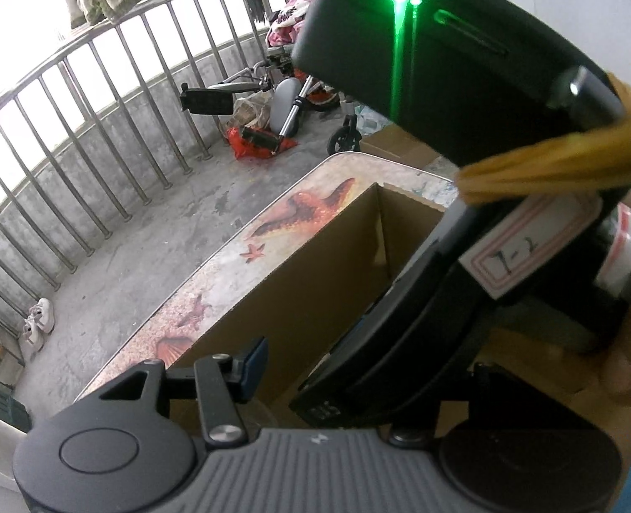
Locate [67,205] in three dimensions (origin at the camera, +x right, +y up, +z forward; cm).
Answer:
(-133.6, 29.2, 125.0)

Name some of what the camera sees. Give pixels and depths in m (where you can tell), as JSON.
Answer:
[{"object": "metal railing", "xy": [86, 123], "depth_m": 1.154}, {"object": "red bag", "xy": [251, 148]}, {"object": "box wall", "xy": [307, 286]}, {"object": "wheelchair", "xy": [277, 92], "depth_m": 1.072}]

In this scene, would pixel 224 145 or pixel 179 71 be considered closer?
pixel 179 71

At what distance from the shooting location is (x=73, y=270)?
136.3cm

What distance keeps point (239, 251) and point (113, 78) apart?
152.3cm

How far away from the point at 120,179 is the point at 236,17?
1158 millimetres

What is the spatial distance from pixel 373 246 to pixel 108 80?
1.653 metres

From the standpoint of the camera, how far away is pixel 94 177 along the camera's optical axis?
1.312m

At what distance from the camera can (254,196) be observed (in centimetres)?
132.5

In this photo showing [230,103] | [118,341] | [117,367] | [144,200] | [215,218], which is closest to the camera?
[117,367]

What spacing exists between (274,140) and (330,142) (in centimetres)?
29.5

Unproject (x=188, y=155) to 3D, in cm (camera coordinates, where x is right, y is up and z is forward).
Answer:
(-75.5, 60.9, 166.7)

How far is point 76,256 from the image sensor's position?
1383 millimetres

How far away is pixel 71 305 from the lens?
3.861 ft

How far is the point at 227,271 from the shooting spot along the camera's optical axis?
0.355 m

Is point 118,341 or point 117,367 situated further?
point 118,341

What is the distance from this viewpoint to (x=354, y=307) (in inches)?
11.21

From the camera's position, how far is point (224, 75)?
152.9 centimetres
